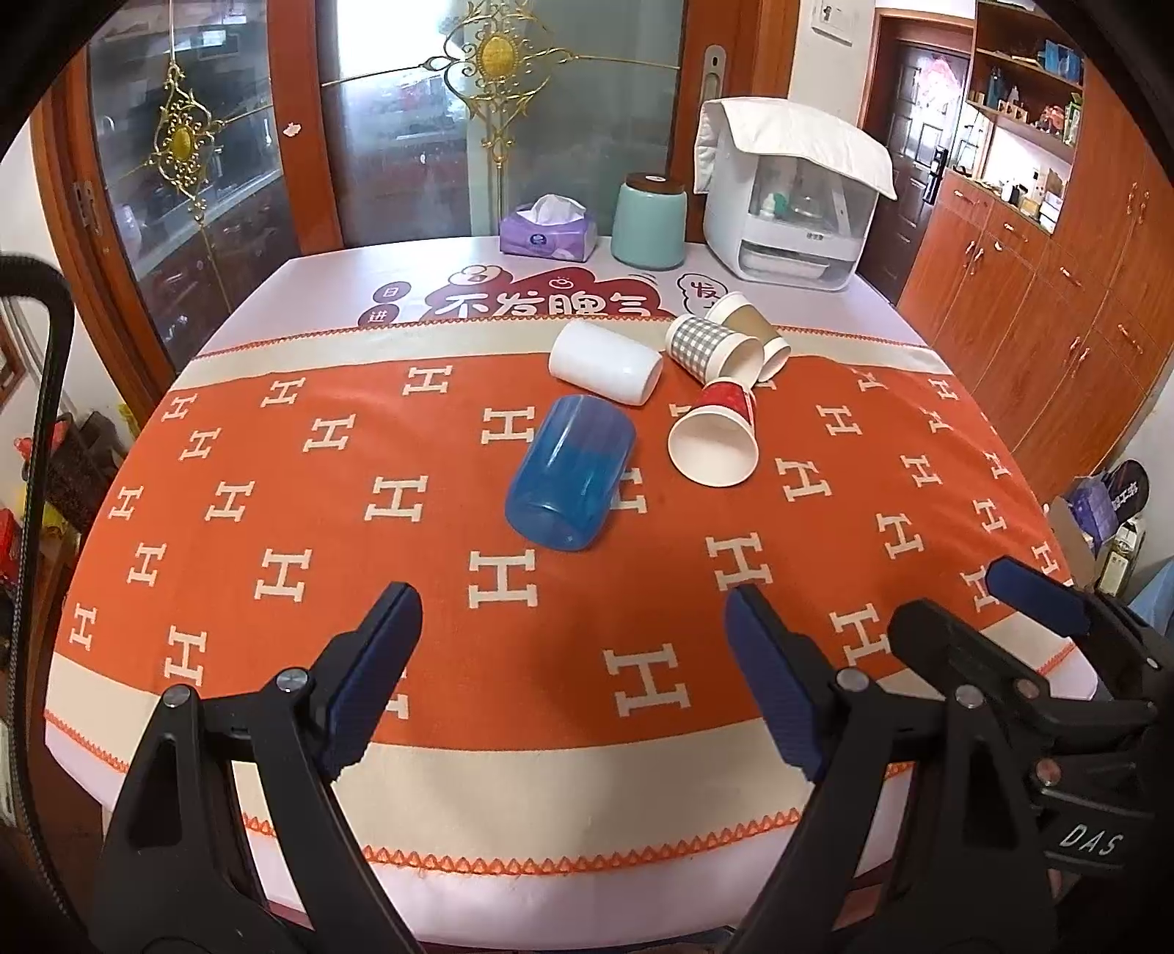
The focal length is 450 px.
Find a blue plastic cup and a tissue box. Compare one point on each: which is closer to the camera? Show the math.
Blue plastic cup: at (564, 485), depth ≈ 29.8 cm
Tissue box: at (572, 240), depth ≈ 62.1 cm
Depths: 29.8 < 62.1
Answer: blue plastic cup
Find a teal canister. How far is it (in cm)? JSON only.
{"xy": [650, 210], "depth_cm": 57.1}
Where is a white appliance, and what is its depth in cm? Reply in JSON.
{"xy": [792, 180], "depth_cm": 53.5}
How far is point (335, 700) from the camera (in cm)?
6.9
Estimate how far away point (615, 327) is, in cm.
51.9
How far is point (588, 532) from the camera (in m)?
0.30
